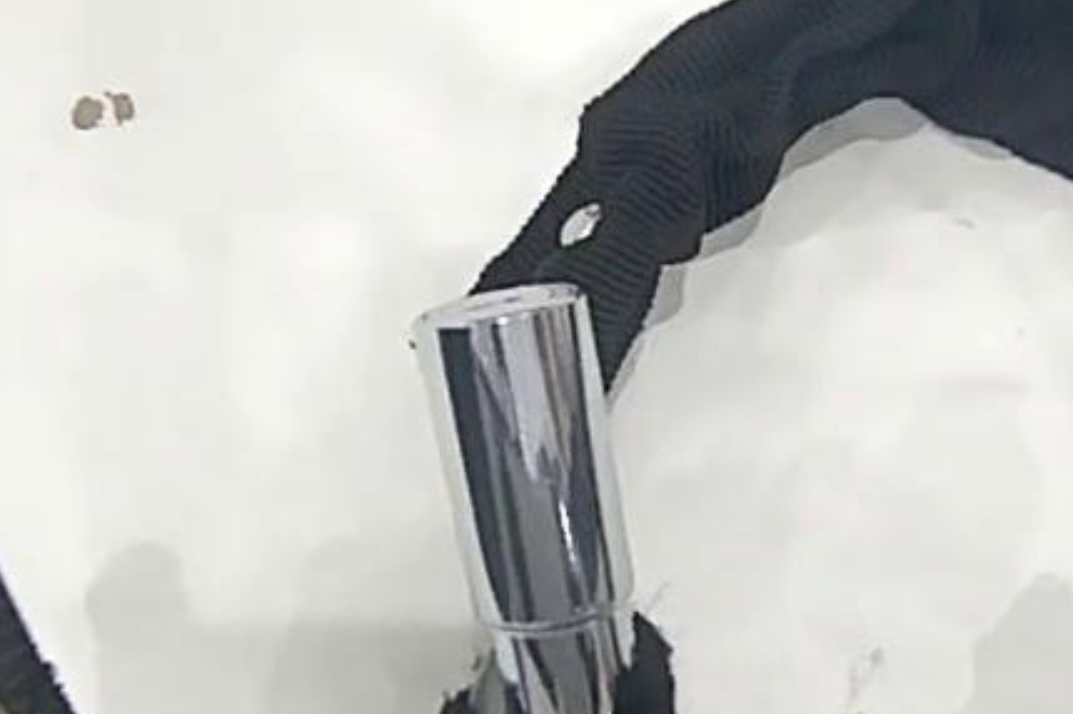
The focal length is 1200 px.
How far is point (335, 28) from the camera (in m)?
0.18
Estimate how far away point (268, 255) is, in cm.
16.9
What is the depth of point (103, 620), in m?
0.16
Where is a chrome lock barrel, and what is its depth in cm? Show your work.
Location: (527, 478)
Opposite edges: (456, 529), (618, 497)
Size in pixels = sqrt((618 - 456)^2 + (529 - 497)^2) = 165 px
Real size: about 1.6 cm
Depth = focal length * real size / size in pixels = 1200 * 1.6 / 165 = 11.6 cm
